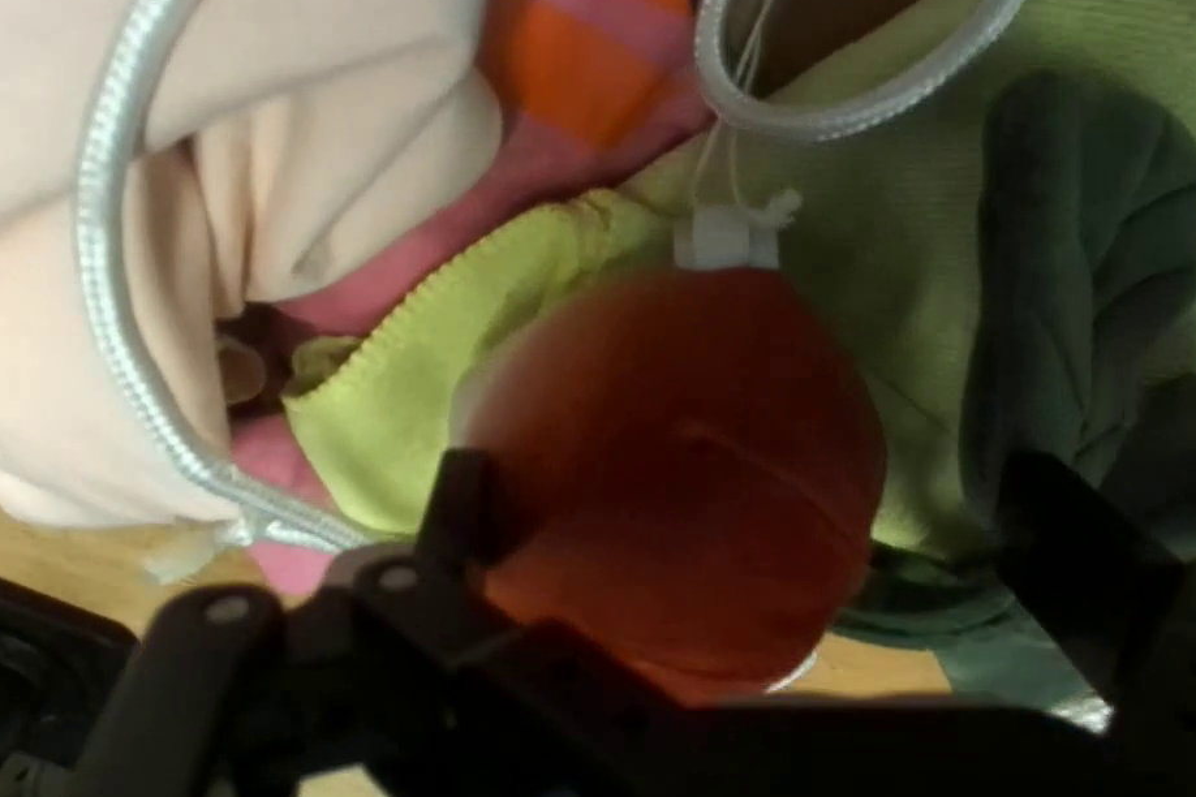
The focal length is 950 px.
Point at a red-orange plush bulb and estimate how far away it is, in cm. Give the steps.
Position in the image: (674, 422)
Opposite edges: (502, 512), (884, 458)
Size in pixels = sqrt((884 - 502)^2 + (512 - 458)^2) = 386 px
True size: about 6.3 cm
Distance = focal length * true size / size in pixels = 950 * 6.3 / 386 = 15.5 cm
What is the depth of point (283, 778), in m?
0.113
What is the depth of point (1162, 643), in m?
0.095
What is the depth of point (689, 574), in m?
0.139
